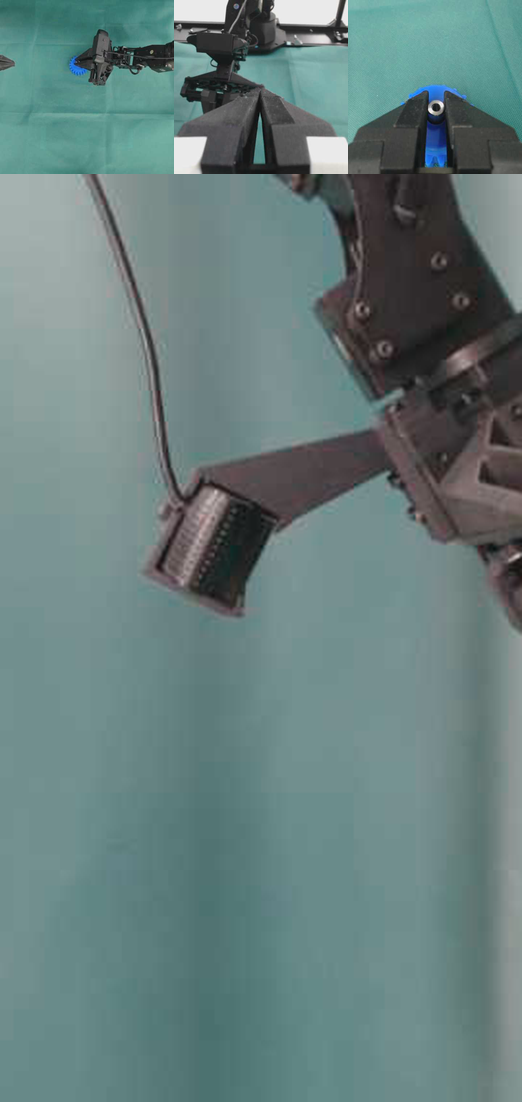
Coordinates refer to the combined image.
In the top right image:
Q1. depth from camera for the small gear near (435, 143)
Roughly is fine.
A1. The small gear near (435, 143) sits about 6 inches away.

Q2. depth from camera for the shaft near (437, 107)
Roughly is fine.
A2. The shaft near (437, 107) sits about 6 inches away.

Q3. depth from camera for the surface at (503, 157)
Roughly is fine.
A3. The surface at (503, 157) sits about 3 inches away.

Q4. depth from camera for the surface at (401, 139)
Roughly is fine.
A4. The surface at (401, 139) sits about 3 inches away.

Q5. depth from camera for the surface at (401, 122)
Roughly is fine.
A5. The surface at (401, 122) sits about 4 inches away.

Q6. depth from camera for the surface at (372, 150)
Roughly is fine.
A6. The surface at (372, 150) sits about 3 inches away.

Q7. the surface at (449, 116) further than 3 inches from cam
A7. Yes

Q8. please estimate depth for the surface at (399, 87)
Roughly is fine.
A8. That's 9 inches.

